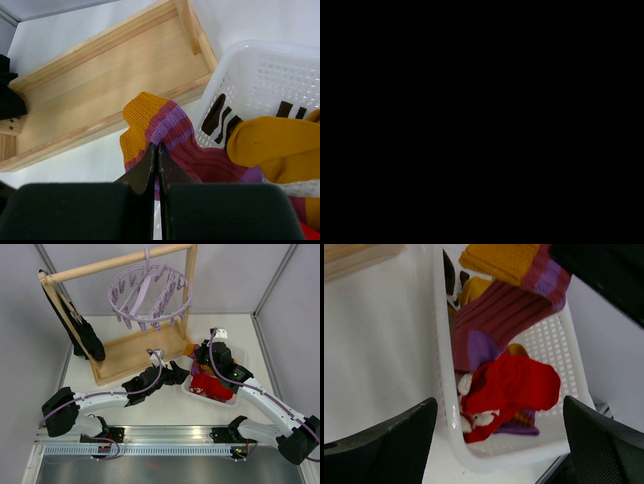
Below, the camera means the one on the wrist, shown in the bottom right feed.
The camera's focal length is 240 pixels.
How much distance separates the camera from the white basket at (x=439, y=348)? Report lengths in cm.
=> 23.1 centimetres from the camera.
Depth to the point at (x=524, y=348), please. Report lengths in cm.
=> The point at (x=524, y=348) sits about 42.4 centimetres away.
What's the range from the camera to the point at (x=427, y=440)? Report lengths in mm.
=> That's 131 millimetres.
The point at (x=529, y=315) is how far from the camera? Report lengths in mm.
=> Estimated at 194 millimetres.
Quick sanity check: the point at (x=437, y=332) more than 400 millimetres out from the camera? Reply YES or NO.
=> NO
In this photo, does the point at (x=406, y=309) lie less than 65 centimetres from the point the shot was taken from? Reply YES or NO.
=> YES
